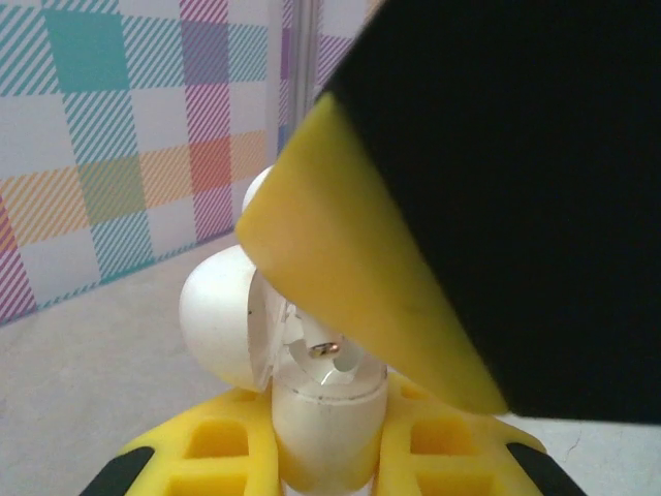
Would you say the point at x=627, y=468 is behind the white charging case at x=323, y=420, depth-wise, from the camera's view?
Yes

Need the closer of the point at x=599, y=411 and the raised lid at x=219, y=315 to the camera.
The point at x=599, y=411

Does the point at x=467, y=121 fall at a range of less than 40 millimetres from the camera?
Yes

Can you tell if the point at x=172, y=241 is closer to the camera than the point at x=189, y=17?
No

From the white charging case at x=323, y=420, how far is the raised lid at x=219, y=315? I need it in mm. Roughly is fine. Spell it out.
Twenty-two millimetres

